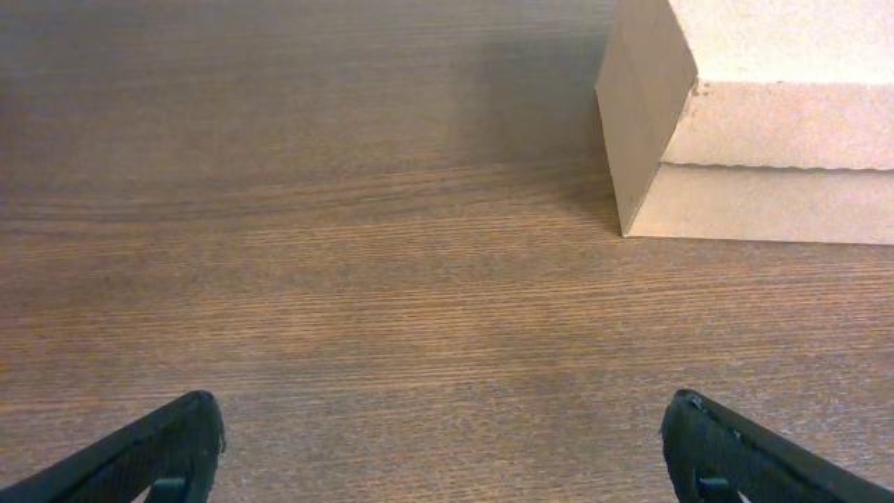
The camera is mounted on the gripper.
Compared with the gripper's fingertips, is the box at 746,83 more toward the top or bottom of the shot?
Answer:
top
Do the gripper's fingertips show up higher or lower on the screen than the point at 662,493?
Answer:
higher
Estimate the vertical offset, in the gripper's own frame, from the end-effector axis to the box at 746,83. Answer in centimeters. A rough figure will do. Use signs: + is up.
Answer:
6
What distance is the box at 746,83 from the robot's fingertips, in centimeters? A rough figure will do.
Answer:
16
